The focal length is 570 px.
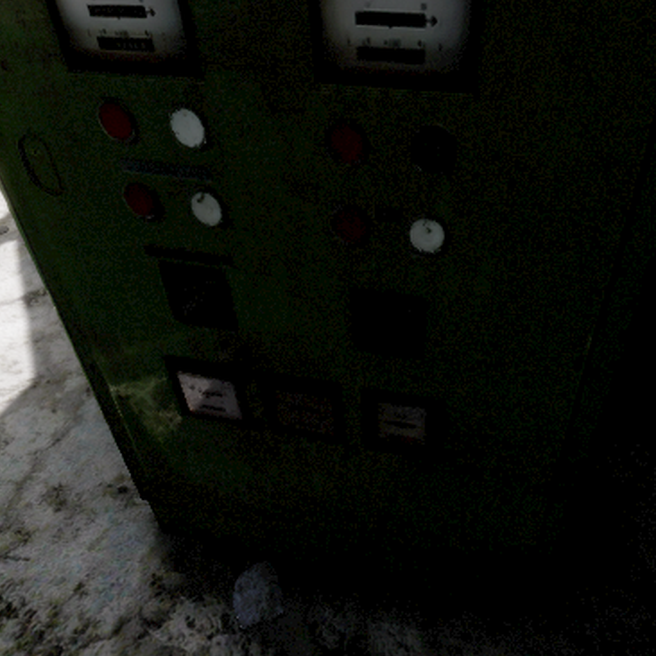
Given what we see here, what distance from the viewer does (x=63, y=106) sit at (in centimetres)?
112

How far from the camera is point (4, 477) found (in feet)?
7.91

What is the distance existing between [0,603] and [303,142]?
186 cm

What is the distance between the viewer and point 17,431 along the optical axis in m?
2.60

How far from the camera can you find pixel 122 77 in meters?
1.04

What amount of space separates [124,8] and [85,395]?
2.09 m

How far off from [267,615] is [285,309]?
3.63ft

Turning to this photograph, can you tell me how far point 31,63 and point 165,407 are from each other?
87cm

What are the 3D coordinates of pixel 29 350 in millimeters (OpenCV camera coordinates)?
(-1433, 103, 3024)

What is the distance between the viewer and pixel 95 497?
2.29m

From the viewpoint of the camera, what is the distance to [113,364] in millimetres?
1569

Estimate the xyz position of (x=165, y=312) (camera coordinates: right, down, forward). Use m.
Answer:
(-0.36, -0.04, 1.38)

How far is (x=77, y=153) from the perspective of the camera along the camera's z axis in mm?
1173

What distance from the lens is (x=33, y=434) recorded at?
2578 millimetres

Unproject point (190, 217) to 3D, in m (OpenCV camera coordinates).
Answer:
(-0.26, -0.22, 1.18)

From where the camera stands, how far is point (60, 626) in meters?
1.92
